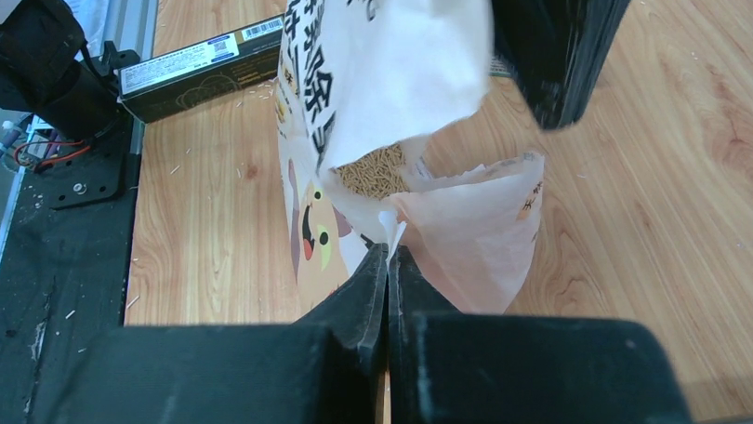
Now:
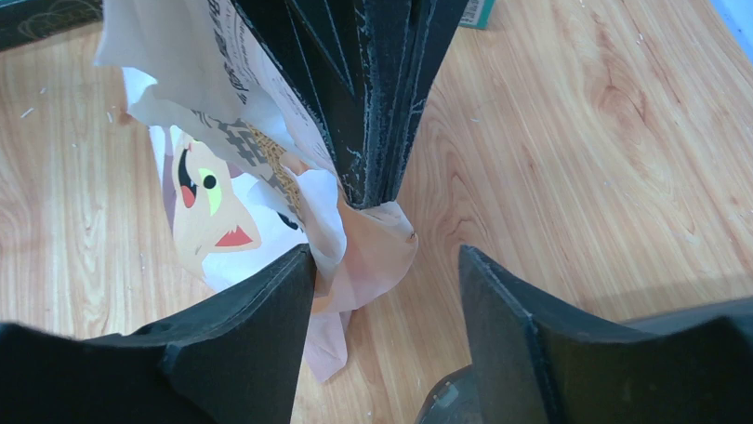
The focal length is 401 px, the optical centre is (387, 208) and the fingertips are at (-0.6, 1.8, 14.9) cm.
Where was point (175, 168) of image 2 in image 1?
[300, 222]
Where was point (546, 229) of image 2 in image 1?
[669, 293]
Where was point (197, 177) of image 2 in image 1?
[315, 232]
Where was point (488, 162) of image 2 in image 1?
[598, 219]
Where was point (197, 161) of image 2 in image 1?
[316, 217]
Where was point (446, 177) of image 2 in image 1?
[554, 233]
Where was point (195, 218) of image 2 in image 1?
[311, 270]
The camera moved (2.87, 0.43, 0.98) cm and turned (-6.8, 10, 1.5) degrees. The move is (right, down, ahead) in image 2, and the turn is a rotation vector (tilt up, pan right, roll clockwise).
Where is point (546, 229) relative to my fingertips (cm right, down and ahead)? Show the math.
Same point in image 1: (669, 293)
Lens distortion: small, but the shift is too small to rely on once the turn is undone
Estimated depth ~ 32.7 cm
Right of the camera = (x - centre x) * depth / focal length = (546 - 387) * 32.7 / 401 = 13.0 cm
Down from the camera = (y - centre y) * depth / focal length = (229 - 208) * 32.7 / 401 = 1.7 cm
From the fingertips = (right, down, depth) - fingertips = (13.0, 1.7, 32.7) - (-0.6, 1.8, 14.9) = (13.6, -0.1, 17.8) cm
Between the fingers? no
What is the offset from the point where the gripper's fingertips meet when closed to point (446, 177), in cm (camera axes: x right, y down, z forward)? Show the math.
Same point in image 1: (554, 233)
Lens distortion: small
Without the rotation = (554, 233) rotated by (6.8, -10, -1.5) degrees = (477, 182)
Disparity in x = 477 - 446 = 31 px
Pixels from centre = 477 - 387 = 90 px
Depth = (focal length * move right - pixels from centre * move ahead) / disparity = (401 * 2.87 - 90 * 0.98) / 31 = (1150.87 - 88.2) / 31 = 1062.67 / 31 = 34.3 cm
Right of the camera = (x - centre x) * depth / focal length = (446 - 387) * 34.3 / 401 = 5.0 cm
Down from the camera = (y - centre y) * depth / focal length = (177 - 208) * 34.3 / 401 = -2.7 cm
From the fingertips = (right, down, depth) - fingertips = (5.0, -2.7, 34.3) - (-0.6, 1.8, 14.9) = (5.6, -4.5, 19.4) cm
Between the fingers? no
